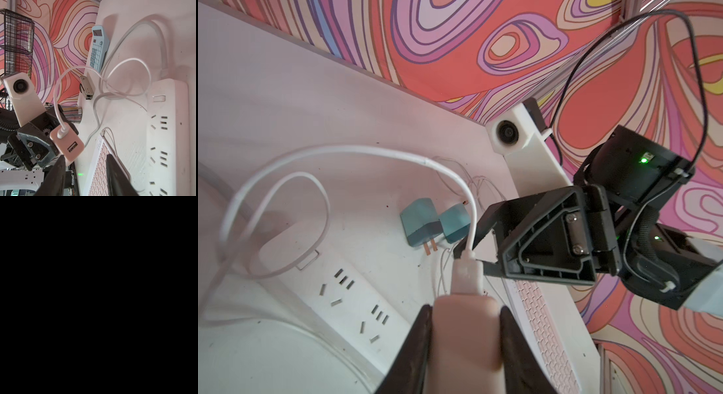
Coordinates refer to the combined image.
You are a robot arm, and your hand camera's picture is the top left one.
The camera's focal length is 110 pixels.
Along the approach direction, how far is the silver stick at column 87, row 86 past the fingertips (inches)? Tell me briefly. -> Approx. 15.2 inches.
remaining TCP advance to the pink charger at column 69, row 144 (inches)? Tell me briefly. -> 1.4 inches in the pointing direction.
Do we move right or left to line up with the pink charger at column 69, row 144? Answer in a sentence. -> It's left for the pink charger at column 69, row 144.
So if I just push forward from here, do I pass within 1 inch of the silver stick at column 87, row 86? (yes/no) -> no
